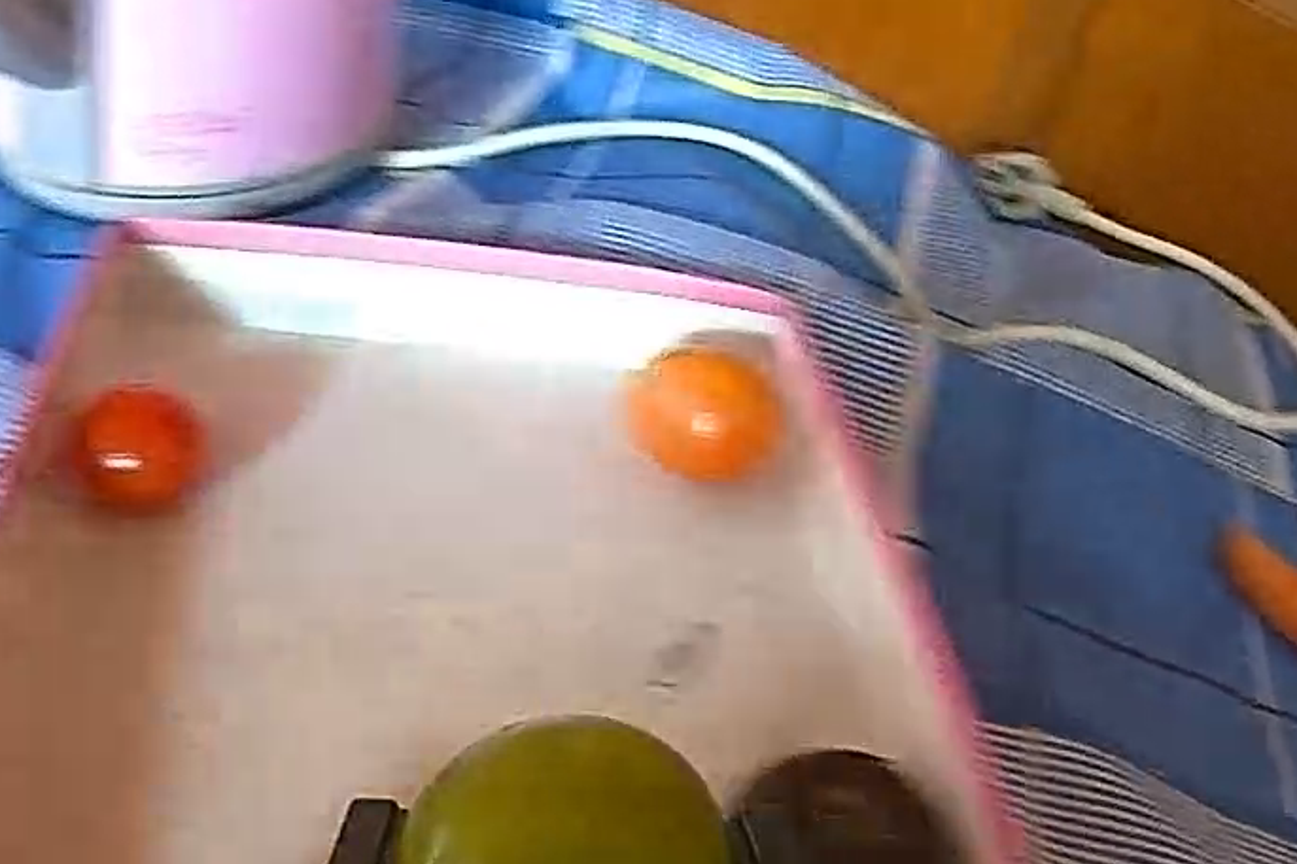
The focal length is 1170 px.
Question: If you rotated this photo by 180 degrees, would the dark purple fruit at (855, 840) be the lower of the two, compared with the orange fruit at (708, 409)?
Answer: No

Question: Once the picture is rotated 180 degrees, which would have the larger top-origin y pixel value, the red tomato at (137, 447) or the dark purple fruit at (855, 840)?
Answer: The red tomato

Question: Suppose the robot wants the pink-rimmed white tray at (382, 575) to leave its view as fast as possible. Should it rotate the camera right or left?
Answer: Right

Question: After the red tomato at (137, 447) and the orange fruit at (708, 409) trade places, the orange fruit at (708, 409) ends up on which side of where it started in the image, left or right?
Answer: Left

Question: Turned a quarter turn clockwise, would the red tomato at (137, 447) sit above the dark purple fruit at (855, 840) in the picture?
Answer: Yes

